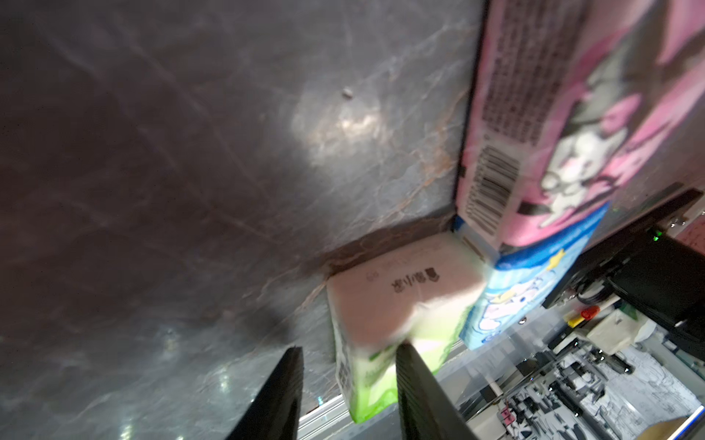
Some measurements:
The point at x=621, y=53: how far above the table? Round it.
around 3 centimeters
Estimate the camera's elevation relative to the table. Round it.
around 5 centimeters
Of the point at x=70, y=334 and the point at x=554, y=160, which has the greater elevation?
the point at x=554, y=160
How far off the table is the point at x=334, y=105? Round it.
around 0 centimeters
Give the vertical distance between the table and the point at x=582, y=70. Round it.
around 2 centimeters
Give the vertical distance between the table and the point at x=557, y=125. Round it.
around 2 centimeters
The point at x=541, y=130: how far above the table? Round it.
around 2 centimeters
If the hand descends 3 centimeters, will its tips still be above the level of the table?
nope
